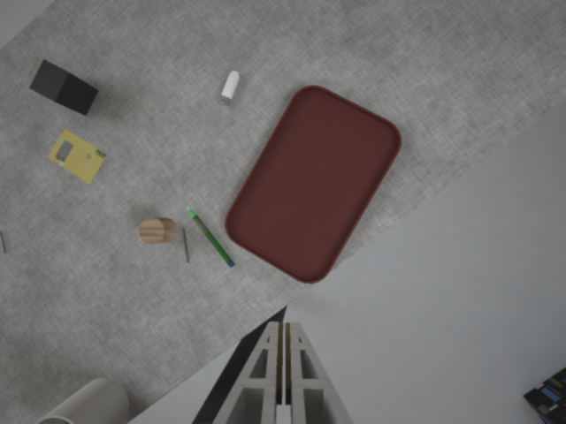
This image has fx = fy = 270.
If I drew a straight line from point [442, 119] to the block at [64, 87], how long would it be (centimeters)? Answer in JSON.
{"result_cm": 52.6}
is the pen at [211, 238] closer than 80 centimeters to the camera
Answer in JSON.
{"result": true}
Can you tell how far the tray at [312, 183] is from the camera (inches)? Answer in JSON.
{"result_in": 15.3}
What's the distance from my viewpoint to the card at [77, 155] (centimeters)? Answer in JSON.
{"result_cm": 43.0}
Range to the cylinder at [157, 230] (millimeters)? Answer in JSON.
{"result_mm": 376}
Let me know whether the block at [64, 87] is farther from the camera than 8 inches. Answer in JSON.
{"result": true}
